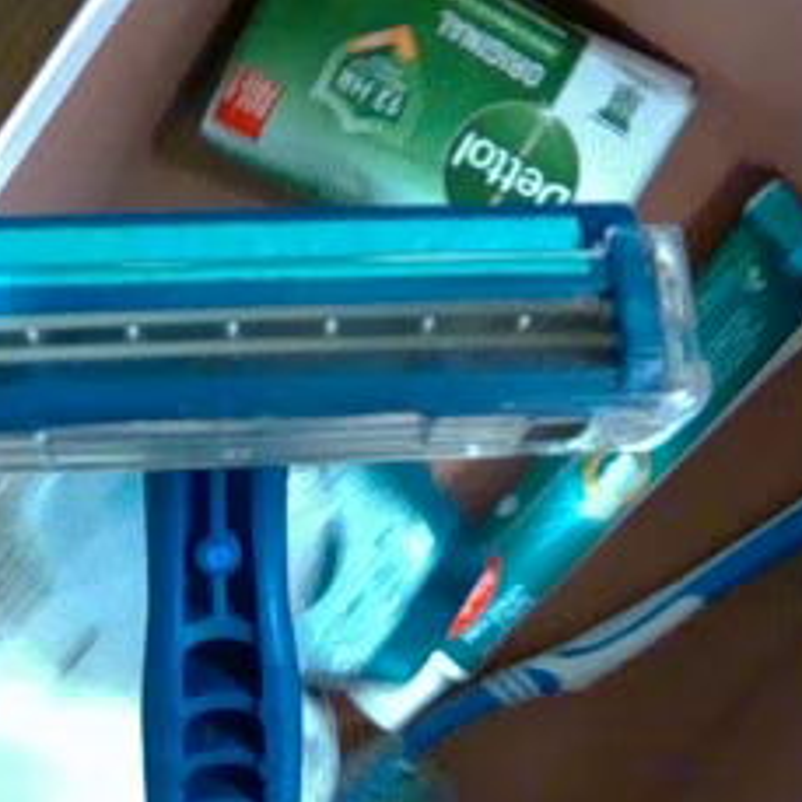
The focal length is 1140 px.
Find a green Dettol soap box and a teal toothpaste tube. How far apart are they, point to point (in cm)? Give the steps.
Green Dettol soap box: pixel (418, 92), depth ≈ 22.8 cm
Teal toothpaste tube: pixel (775, 285), depth ≈ 24.6 cm
Gap in the image plane ≈ 8.8 cm
Depth gap = 24.6 − 22.8 = 1.8 cm
Total distance = √(gap in the image plane² + depth gap²) = √(8.8² + 1.8²) = 9.0 cm
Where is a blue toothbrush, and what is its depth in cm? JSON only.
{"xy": [393, 800], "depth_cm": 26.9}
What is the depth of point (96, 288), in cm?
6.9
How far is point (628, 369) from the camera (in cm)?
6.9
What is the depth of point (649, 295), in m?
0.070
